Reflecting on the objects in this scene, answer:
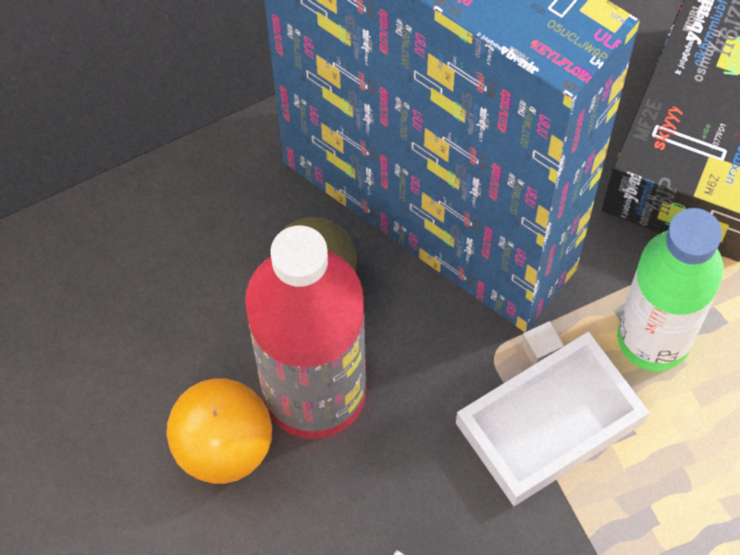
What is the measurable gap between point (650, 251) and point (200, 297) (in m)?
0.308

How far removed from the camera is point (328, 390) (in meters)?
0.993

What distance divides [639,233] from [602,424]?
0.465 ft

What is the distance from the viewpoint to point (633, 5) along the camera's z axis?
3.941ft

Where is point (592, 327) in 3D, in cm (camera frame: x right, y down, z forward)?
(14.7, 3.3, 109.7)

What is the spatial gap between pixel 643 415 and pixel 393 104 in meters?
0.262

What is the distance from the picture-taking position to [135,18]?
4.222ft

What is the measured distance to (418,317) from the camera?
3.614 feet

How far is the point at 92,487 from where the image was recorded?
3.462 ft

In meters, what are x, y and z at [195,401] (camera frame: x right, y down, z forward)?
(-0.107, 0.076, 1.017)

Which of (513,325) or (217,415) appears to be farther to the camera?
(513,325)

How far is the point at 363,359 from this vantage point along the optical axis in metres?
1.016

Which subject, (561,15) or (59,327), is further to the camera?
(59,327)

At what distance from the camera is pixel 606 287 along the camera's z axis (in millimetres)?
1109

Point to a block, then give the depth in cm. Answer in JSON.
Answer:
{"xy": [540, 342], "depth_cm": 107.2}

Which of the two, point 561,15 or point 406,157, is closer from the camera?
point 561,15

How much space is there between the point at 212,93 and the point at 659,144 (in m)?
0.488

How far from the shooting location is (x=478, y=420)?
1.068 m
